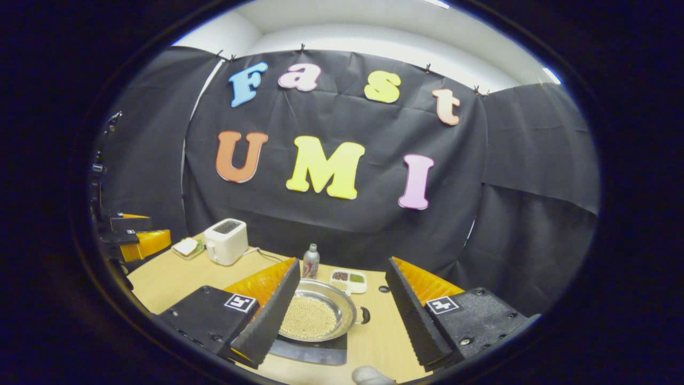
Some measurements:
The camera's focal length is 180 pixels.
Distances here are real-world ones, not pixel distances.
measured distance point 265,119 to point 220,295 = 959 millimeters
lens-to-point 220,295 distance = 62 millimeters
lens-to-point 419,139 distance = 816 millimeters
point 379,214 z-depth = 862 millimeters
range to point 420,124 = 800 millimeters
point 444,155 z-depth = 801 millimeters
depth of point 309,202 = 857 millimeters
